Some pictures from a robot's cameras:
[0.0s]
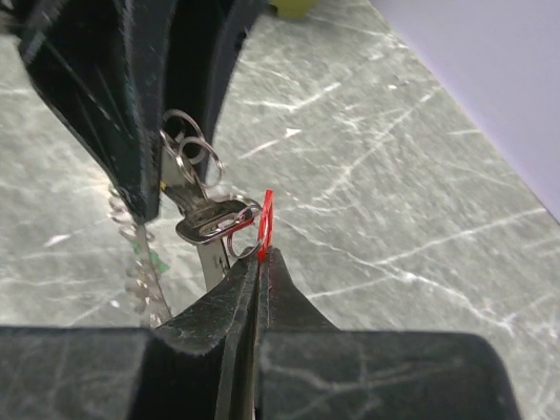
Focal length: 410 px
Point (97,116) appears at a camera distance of 16.9 cm.
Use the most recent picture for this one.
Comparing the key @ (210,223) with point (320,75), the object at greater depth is point (320,75).
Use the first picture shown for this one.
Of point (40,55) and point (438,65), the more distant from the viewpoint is point (438,65).
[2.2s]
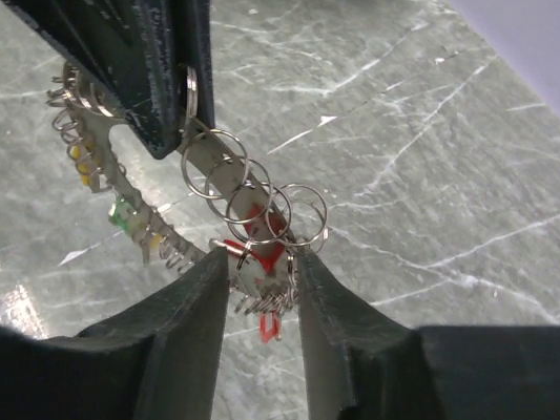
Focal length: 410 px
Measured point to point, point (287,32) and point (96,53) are 43.2 cm apart.
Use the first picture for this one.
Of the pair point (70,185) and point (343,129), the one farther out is point (343,129).
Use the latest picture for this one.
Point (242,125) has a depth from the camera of 45.4 cm.
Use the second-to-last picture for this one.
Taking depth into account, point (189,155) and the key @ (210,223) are 4.3 cm apart.
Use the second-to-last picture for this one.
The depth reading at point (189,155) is 18.2 cm.
